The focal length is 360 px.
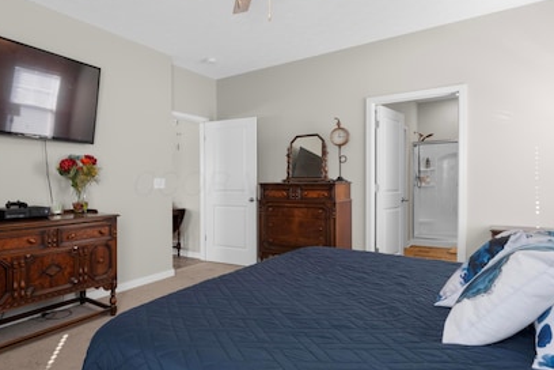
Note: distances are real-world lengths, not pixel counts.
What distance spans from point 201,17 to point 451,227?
531 centimetres

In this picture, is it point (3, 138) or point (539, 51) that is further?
point (539, 51)

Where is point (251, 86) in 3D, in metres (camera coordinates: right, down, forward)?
(-0.39, -1.40, 5.12)

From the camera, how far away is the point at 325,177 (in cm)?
450

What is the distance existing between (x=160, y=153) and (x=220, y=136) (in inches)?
43.9

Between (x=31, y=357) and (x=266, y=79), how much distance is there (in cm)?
411

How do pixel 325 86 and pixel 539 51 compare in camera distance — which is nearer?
pixel 539 51

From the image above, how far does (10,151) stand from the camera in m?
2.67

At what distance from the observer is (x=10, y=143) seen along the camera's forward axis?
2666 millimetres

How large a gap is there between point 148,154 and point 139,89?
735 millimetres

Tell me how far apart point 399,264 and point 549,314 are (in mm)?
1014

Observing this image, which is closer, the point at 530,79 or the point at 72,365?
the point at 72,365

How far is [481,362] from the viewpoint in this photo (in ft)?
3.55

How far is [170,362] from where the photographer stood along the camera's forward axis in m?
0.99

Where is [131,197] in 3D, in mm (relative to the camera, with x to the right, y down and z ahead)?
(-1613, 141, 3760)

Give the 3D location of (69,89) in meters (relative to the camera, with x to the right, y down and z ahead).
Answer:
(-1.86, -0.86, 2.98)

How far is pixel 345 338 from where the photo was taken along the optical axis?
1.19m

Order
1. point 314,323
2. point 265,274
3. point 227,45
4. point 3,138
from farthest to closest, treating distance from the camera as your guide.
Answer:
point 227,45
point 3,138
point 265,274
point 314,323

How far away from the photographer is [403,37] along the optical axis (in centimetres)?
419

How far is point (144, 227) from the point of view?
3939 mm

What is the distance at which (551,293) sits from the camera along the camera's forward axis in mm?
1149

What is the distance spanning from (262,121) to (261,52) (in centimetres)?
97

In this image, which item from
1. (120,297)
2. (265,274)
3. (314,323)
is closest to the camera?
(314,323)
